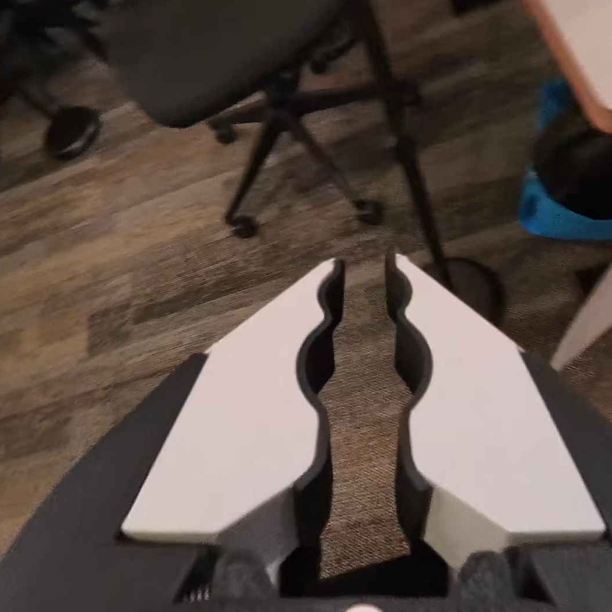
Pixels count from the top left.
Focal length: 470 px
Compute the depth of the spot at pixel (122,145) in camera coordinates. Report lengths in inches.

roughly 73 inches

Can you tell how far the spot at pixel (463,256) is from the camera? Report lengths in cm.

roughly 116 centimeters

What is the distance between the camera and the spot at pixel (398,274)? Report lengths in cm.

roughly 12 centimeters

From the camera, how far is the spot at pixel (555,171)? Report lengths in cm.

roughly 75 centimeters

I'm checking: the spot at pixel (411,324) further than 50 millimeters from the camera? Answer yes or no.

yes

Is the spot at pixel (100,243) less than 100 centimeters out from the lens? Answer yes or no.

no

